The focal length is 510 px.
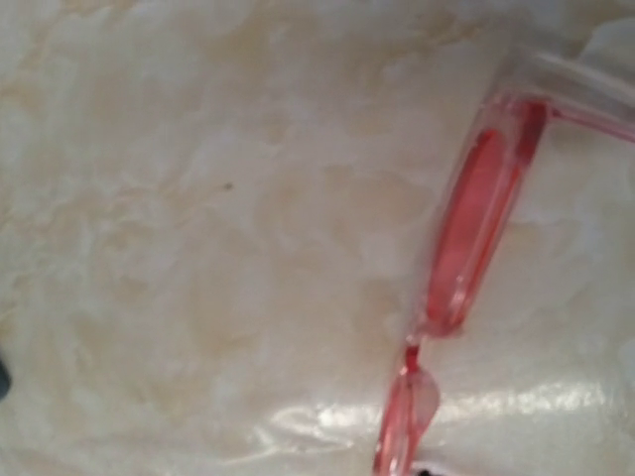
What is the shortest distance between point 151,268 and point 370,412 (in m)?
0.096

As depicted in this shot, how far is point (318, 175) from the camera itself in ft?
0.512

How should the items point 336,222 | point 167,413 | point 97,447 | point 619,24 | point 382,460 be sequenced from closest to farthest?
point 619,24 → point 336,222 → point 382,460 → point 167,413 → point 97,447

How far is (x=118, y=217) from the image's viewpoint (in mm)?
183

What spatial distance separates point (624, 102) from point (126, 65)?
15.8cm

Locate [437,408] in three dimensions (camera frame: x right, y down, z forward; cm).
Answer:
(4.3, 5.8, 16.6)

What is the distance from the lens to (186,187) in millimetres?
171

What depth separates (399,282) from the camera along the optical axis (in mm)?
158

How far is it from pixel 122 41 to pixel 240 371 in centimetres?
12.7

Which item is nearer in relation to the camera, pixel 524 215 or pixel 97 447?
pixel 524 215

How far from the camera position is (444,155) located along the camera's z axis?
14.3 cm

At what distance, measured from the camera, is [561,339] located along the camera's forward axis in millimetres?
148

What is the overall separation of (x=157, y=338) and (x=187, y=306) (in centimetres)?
2.2

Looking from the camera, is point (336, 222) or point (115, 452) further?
point (115, 452)

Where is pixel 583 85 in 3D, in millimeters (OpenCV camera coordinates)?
(75, -42, 127)

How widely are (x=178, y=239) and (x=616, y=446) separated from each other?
0.171 m

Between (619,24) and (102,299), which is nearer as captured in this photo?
(619,24)

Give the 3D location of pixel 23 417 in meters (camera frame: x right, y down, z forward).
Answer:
(-0.154, 0.096, 0.239)

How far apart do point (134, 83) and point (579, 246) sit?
0.154 meters

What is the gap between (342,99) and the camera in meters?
0.148

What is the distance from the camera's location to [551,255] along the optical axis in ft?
0.465

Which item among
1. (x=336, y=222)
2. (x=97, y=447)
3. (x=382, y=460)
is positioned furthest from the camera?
(x=97, y=447)

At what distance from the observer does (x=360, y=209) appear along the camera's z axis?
6.11 inches
